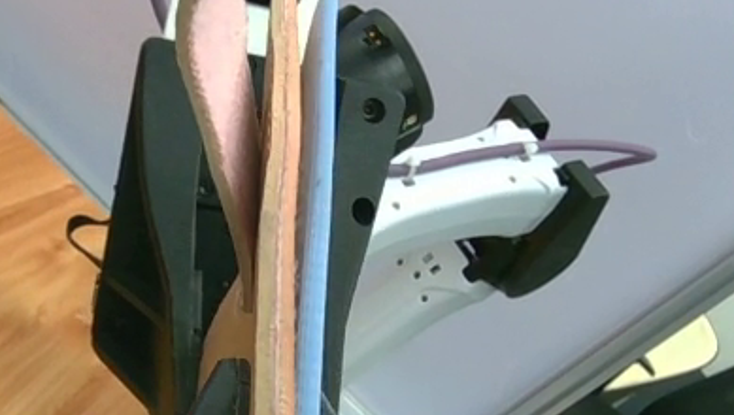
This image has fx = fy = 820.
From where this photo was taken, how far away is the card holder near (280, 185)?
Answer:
4.0 inches.
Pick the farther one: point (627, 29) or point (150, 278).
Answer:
Point (627, 29).
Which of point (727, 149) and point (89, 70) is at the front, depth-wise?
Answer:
Point (727, 149).
